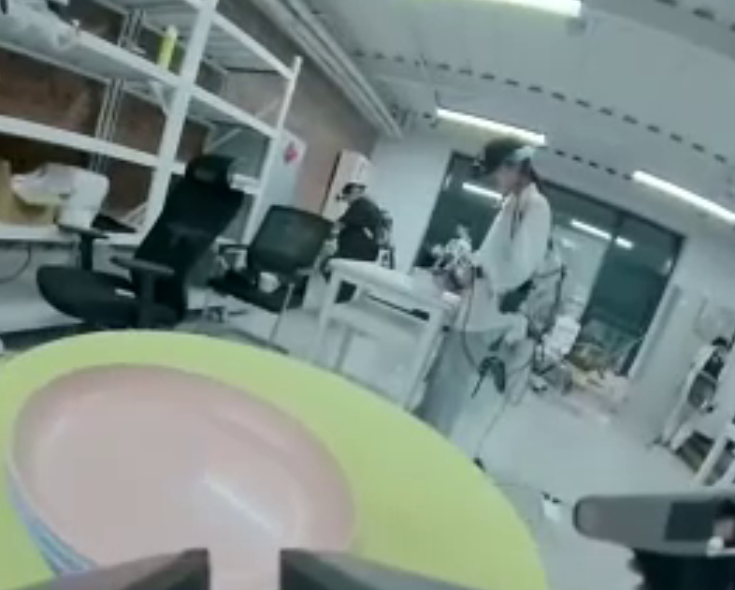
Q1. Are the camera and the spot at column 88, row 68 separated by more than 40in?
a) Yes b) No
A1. a) Yes

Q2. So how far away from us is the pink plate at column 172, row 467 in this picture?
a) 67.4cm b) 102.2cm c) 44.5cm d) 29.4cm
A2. d) 29.4cm

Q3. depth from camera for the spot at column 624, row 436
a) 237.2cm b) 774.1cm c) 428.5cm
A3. c) 428.5cm

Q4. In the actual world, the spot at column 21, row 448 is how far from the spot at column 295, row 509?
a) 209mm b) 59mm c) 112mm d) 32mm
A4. a) 209mm

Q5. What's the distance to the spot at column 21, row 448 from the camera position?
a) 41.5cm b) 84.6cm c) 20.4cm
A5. c) 20.4cm

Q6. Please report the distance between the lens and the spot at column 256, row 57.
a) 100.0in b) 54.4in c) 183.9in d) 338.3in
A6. a) 100.0in

